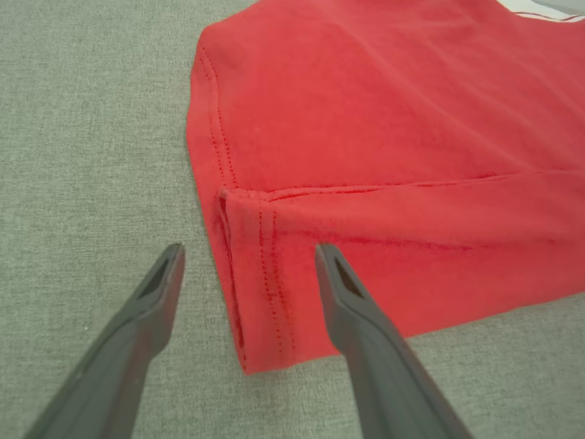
What's the depth to pixel x=70, y=293, in metres?
0.113
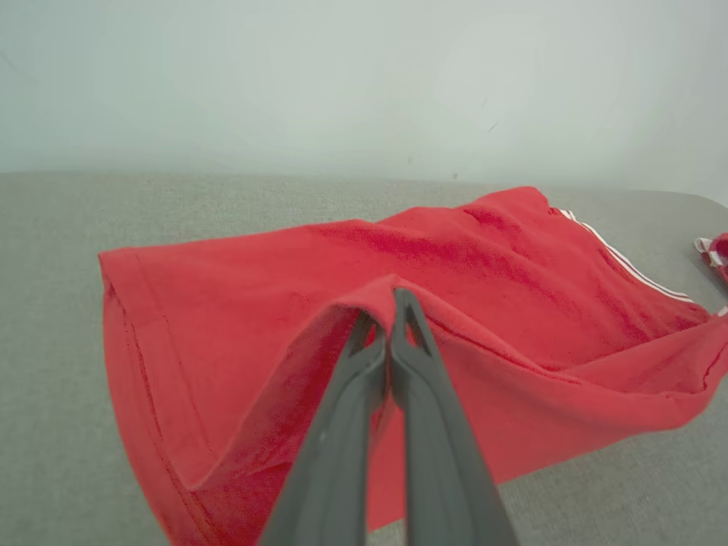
What's the depth to pixel x=161, y=90, in metres?
0.396
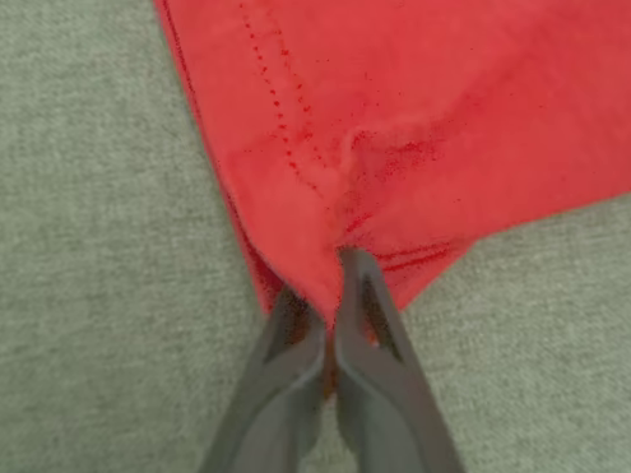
What's the depth to pixel x=137, y=397, in metres?
0.096
